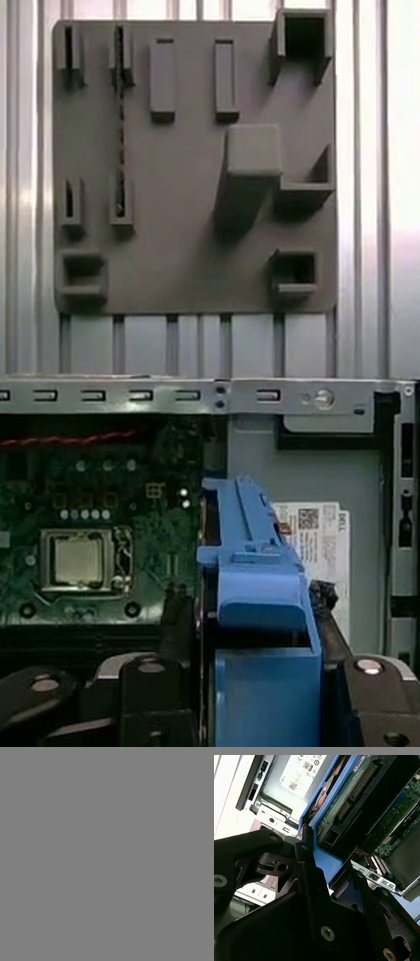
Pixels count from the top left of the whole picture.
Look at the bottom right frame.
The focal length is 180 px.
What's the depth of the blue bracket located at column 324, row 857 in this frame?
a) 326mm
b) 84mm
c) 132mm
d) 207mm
c)

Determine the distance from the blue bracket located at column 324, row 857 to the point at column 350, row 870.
21mm

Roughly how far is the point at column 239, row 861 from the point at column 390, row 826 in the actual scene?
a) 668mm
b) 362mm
b)

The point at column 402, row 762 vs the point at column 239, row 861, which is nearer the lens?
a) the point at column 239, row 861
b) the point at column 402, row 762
a)

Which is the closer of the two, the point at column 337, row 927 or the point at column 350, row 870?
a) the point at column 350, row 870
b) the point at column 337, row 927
b)

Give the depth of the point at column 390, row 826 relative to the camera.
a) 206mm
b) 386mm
b)

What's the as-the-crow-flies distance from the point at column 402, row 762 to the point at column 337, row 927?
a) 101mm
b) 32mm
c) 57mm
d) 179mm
a)

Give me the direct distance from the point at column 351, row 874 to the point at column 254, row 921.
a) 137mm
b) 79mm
b)

